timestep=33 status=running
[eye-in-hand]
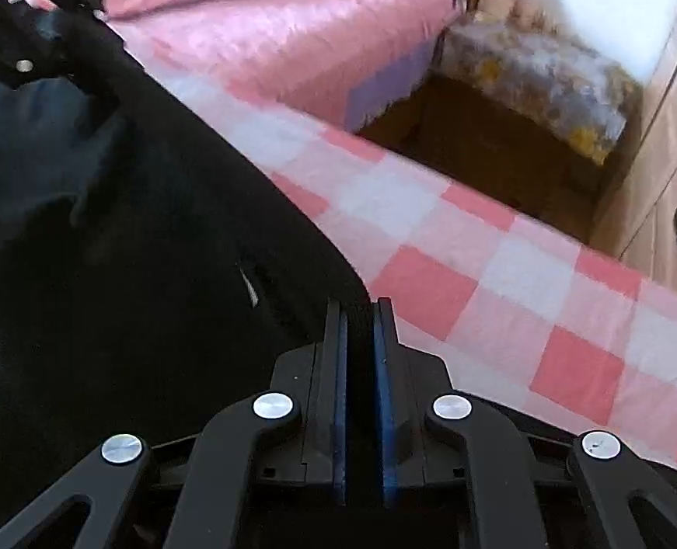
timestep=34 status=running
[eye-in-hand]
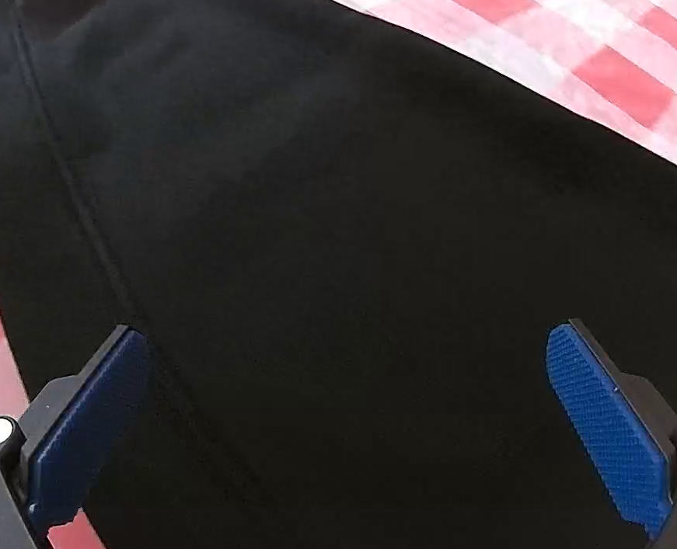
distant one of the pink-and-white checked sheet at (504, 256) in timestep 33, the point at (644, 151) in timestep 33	the point at (644, 151) in timestep 33
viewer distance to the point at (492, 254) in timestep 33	32.4 centimetres
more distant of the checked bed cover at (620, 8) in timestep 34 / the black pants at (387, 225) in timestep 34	the checked bed cover
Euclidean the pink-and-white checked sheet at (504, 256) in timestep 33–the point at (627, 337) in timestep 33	10.8 centimetres
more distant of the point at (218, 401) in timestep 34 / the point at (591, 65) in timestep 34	the point at (591, 65) in timestep 34
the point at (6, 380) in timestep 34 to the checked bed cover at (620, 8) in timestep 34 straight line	44.8 centimetres
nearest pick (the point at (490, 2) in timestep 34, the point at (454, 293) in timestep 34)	the point at (454, 293) in timestep 34
